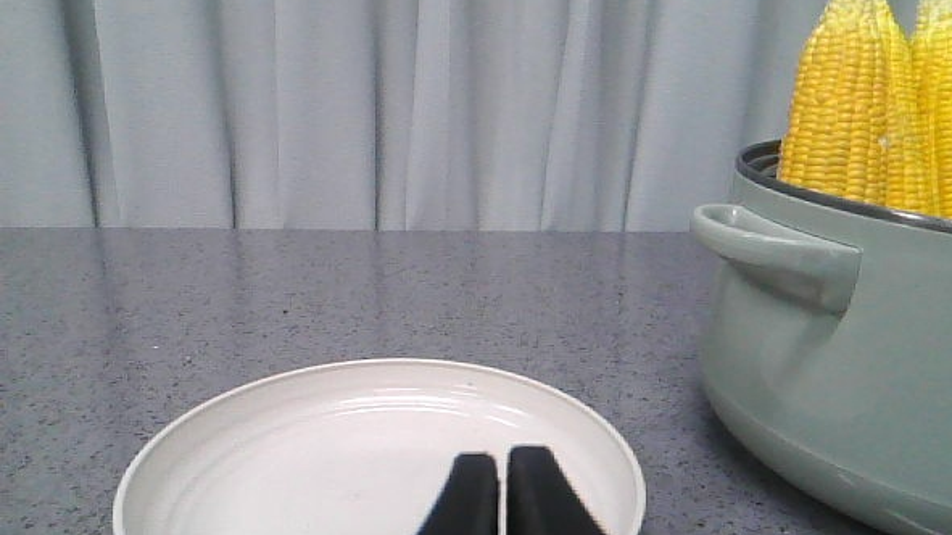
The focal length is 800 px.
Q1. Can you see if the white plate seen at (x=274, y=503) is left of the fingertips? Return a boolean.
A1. true

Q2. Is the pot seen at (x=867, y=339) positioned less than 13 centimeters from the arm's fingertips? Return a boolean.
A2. false

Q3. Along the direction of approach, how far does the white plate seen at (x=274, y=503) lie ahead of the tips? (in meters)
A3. 0.170 meters

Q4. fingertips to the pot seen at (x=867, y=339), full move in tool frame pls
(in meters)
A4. right by 0.138 meters, down by 0.048 meters, forward by 0.163 meters

